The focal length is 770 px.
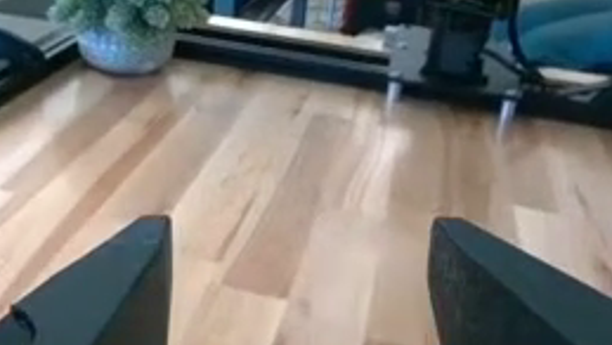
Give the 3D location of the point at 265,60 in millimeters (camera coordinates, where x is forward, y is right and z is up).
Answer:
(777, -42, 115)

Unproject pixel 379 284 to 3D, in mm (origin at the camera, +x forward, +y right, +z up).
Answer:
(455, 41, -64)

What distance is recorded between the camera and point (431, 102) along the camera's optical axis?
0.755 m

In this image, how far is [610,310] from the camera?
81 millimetres

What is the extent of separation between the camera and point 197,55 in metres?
0.787

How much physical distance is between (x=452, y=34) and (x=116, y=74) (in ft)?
1.060

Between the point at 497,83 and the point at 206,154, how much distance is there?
0.321 m

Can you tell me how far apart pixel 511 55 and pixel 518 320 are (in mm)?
717

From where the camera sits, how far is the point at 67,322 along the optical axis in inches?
2.82

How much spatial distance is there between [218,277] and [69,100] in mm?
286

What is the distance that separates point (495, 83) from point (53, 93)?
1.366ft

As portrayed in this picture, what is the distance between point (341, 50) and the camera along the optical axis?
32.33 inches

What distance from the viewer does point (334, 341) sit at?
401 millimetres

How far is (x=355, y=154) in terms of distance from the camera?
61.8cm

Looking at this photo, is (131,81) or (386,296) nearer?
(386,296)

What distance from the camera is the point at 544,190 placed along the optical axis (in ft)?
1.978

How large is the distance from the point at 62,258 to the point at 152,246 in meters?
0.363

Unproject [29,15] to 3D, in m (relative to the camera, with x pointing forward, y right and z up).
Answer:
(3.676, -1.380, 0.784)

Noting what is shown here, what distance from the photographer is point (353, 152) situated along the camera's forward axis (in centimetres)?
62.3
